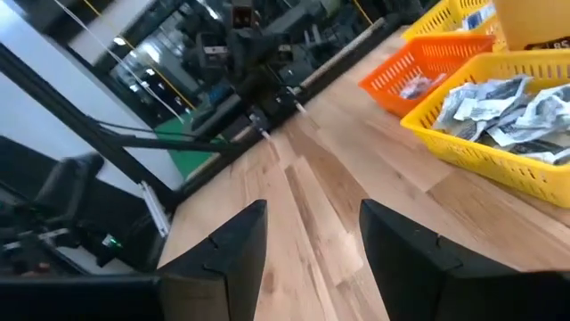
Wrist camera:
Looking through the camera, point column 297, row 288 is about 301 millimeters away.
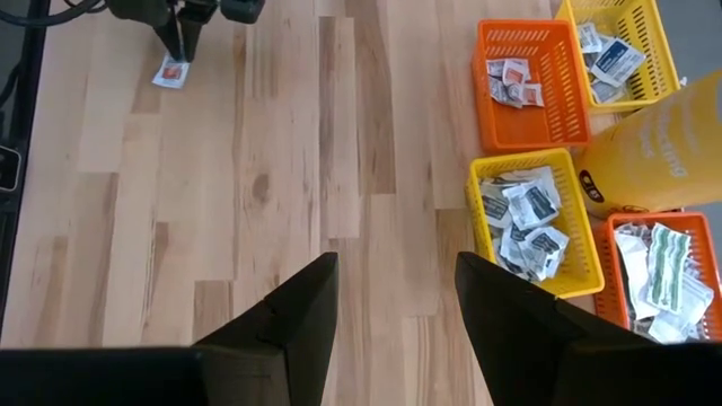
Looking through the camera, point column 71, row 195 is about 391 millimeters away.
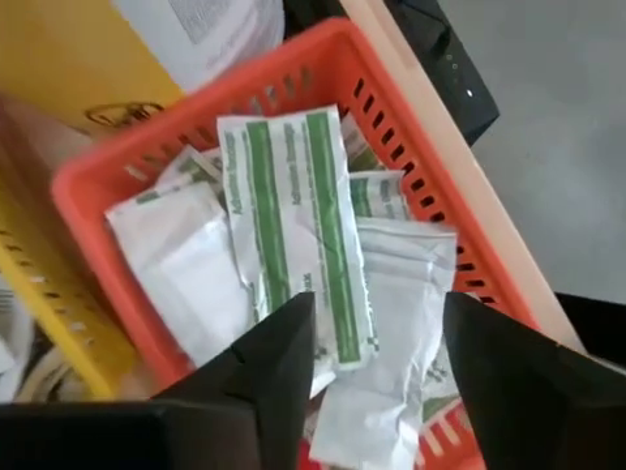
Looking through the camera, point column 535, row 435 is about 62 millimeters away.
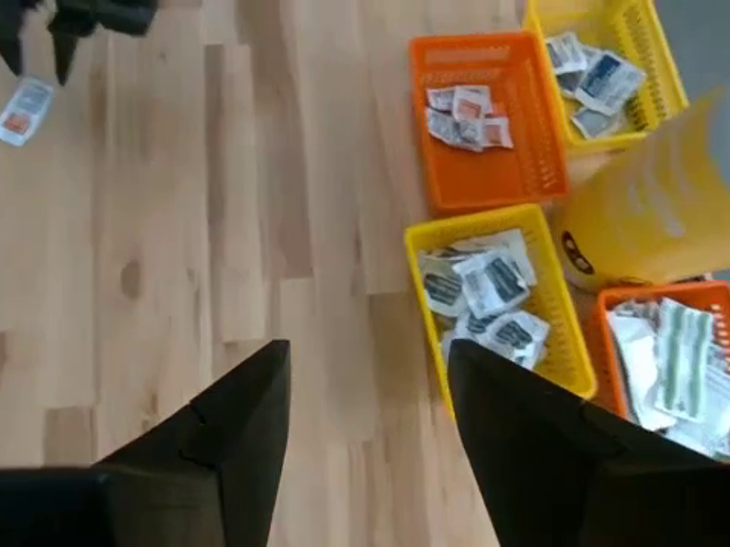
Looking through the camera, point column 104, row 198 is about 409 millimeters away.
